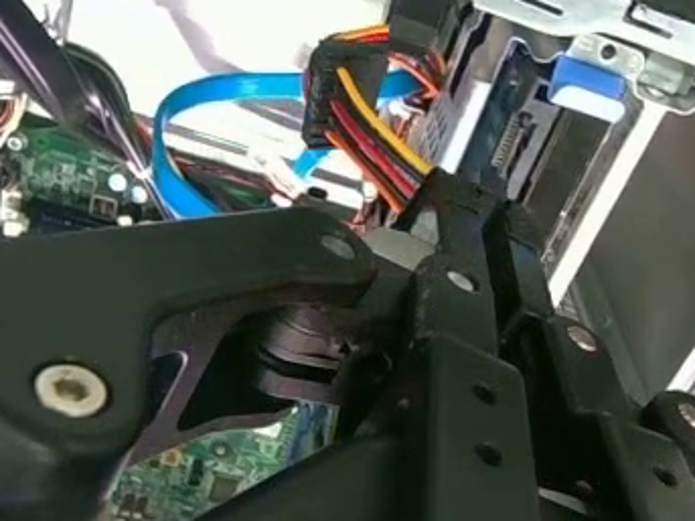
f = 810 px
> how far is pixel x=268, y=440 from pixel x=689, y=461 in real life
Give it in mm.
345mm
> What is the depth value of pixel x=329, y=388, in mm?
116mm
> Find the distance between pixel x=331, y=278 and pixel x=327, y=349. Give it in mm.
12mm
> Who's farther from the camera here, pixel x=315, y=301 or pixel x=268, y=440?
Pixel x=268, y=440
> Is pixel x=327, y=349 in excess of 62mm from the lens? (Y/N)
Y
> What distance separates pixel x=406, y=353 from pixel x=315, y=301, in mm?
15mm
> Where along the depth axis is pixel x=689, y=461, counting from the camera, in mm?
111mm
